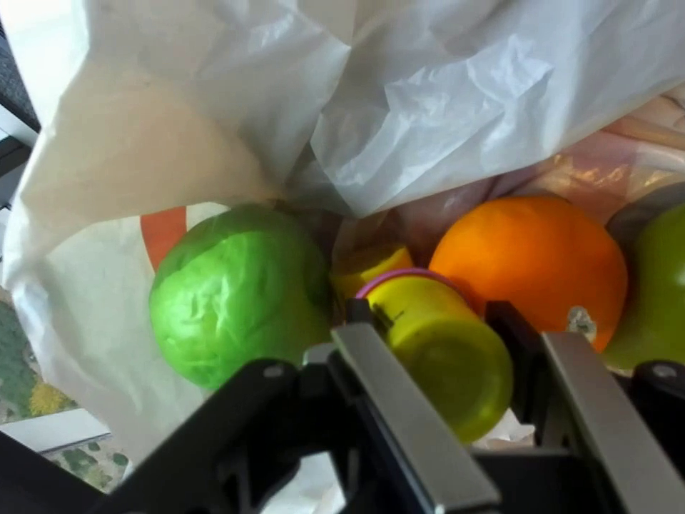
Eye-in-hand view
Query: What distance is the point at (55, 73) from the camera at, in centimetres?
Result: I'd estimate 22.5 centimetres.
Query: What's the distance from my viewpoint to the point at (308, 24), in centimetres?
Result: It's about 15.3 centimetres away.
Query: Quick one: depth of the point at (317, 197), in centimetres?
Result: Somewhere near 21.7 centimetres.
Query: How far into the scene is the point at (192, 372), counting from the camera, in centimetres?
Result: It's roughly 18.7 centimetres from the lens.
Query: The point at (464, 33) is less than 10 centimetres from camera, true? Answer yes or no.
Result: No
